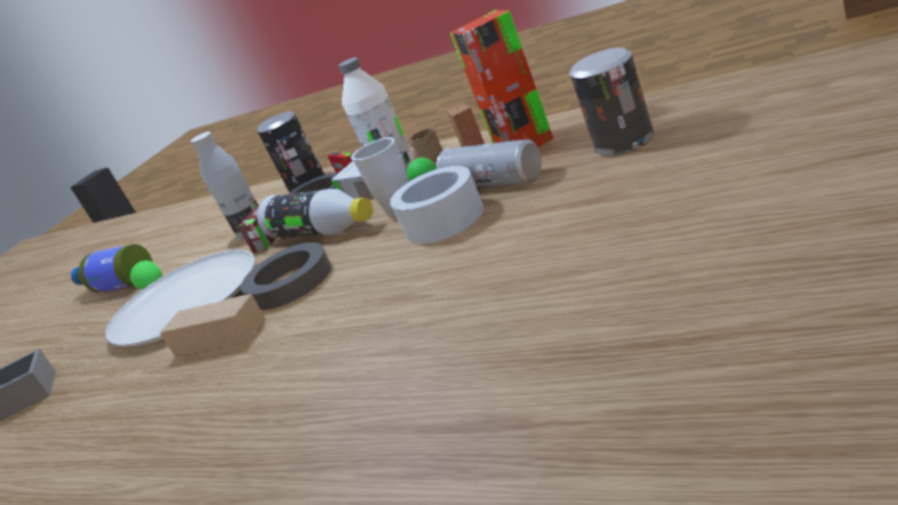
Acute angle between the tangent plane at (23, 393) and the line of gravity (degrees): 0
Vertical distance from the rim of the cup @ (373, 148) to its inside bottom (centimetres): 9.0
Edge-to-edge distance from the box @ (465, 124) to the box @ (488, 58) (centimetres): 3.9
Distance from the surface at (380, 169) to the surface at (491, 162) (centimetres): 14.4
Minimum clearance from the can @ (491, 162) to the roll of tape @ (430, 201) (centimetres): 1.1
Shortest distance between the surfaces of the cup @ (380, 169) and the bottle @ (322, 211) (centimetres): 1.0
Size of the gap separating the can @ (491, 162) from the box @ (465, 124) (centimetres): 6.0
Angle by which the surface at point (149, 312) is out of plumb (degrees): 89
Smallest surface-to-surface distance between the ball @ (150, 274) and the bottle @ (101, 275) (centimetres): 1.5
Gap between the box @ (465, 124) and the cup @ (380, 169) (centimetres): 10.7
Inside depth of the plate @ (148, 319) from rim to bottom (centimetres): 1.3
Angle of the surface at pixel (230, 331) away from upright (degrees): 0
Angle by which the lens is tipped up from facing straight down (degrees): 65
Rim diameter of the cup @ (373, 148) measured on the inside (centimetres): 5.5
